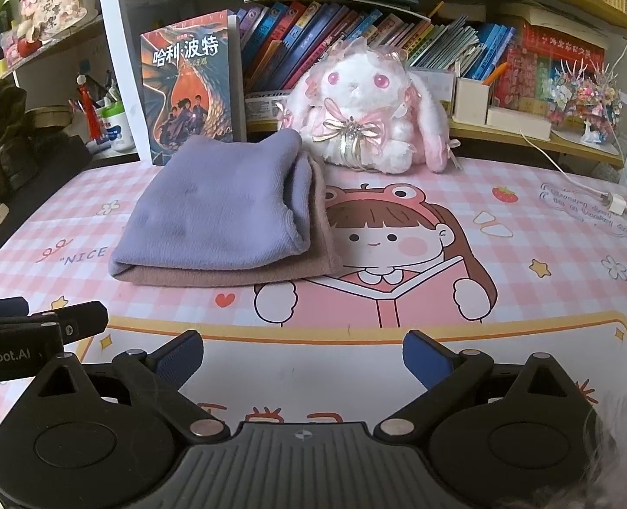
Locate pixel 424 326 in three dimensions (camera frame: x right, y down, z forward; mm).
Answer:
(82, 53, 226)

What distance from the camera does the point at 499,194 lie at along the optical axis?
14.26 inches

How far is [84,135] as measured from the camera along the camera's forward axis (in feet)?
1.86

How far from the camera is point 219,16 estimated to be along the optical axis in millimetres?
341

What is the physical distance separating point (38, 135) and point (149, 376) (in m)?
0.74

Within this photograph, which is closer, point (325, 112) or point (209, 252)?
point (209, 252)

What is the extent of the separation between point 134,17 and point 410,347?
61.8 centimetres

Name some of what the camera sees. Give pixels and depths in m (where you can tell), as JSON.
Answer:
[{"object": "bookshelf", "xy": [399, 46]}, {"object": "white plush rabbit", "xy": [364, 111], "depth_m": 0.364}]

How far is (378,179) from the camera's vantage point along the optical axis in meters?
0.40

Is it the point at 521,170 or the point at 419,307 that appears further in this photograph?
the point at 521,170

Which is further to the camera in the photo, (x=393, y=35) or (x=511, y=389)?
(x=393, y=35)

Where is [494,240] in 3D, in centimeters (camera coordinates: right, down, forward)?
(18.6, -1.5, 29.5)

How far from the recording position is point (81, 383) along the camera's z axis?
0.193 ft

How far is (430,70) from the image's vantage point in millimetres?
439

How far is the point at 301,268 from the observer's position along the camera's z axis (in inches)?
10.23

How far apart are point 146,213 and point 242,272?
0.11 metres

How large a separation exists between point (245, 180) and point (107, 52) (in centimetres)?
75.5

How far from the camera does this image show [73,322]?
0.418 ft
